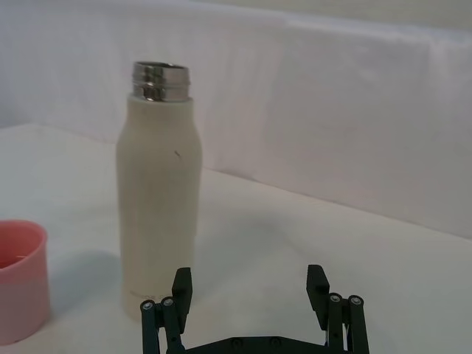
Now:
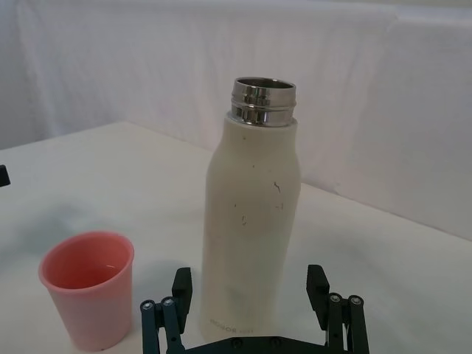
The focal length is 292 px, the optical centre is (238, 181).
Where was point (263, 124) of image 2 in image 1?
[162, 99]
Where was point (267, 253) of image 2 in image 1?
[177, 218]
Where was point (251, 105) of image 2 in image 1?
[150, 83]
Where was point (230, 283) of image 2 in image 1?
[146, 251]
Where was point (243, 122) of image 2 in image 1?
[144, 99]
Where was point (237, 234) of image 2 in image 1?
[148, 202]
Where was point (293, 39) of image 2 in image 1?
[204, 38]
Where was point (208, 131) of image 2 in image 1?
hidden
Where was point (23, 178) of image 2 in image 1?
out of view
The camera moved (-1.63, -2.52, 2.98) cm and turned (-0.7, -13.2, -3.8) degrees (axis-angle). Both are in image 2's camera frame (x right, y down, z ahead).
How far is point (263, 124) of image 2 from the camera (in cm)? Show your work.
Match in image 1: (162, 99)
Lens distortion: small
Without the rotation = (162, 99) rotated by (0.7, 13.2, 3.8) degrees = (236, 95)
Shift in y = 95 - 124 = -29 px
Pixels from centre = 95 - 181 = -86 px
Depth = (focal length × move down - pixels from centre × move ahead) / shift = (292 × (-2.52) - (-86) × 2.98) / (-29) = (-735.84 - (-256.28)) / (-29) = -479.56 / (-29) = 16.5 cm
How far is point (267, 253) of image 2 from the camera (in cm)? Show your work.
Match in image 1: (177, 218)
Lens distortion: small
Without the rotation = (177, 218) rotated by (0.7, 13.2, 3.8) degrees = (243, 212)
Shift in y = 212 - 253 = -41 px
Pixels from centre = 212 - 181 = 31 px
Depth = (focal length × move down - pixels from centre × move ahead) / shift = (292 × (-2.52) - 31 × 2.98) / (-41) = (-735.84 - 92.38) / (-41) = -828.22 / (-41) = 20.2 cm
